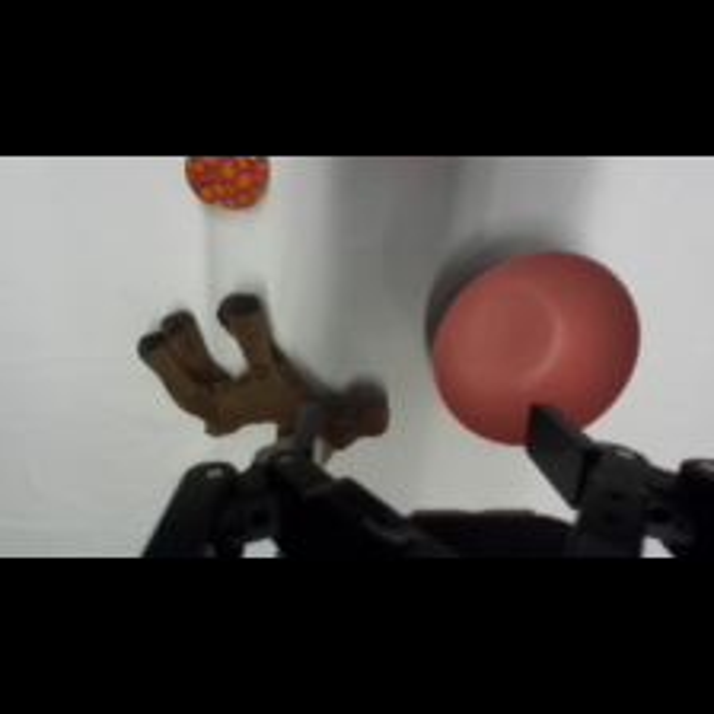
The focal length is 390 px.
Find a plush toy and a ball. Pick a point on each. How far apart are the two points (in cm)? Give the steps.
Plush toy: pixel (256, 374), depth ≈ 34.6 cm
Ball: pixel (227, 176), depth ≈ 30.8 cm
Gap across the image ≈ 16.0 cm
Depth gap = 34.6 - 30.8 = 3.8 cm
Straight-line distance = √(gap across the image² + depth gap²) = √(16.0² + 3.8²) = 16.4 cm
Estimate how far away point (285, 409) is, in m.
0.356
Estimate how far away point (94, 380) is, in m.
0.400
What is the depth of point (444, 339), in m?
0.357
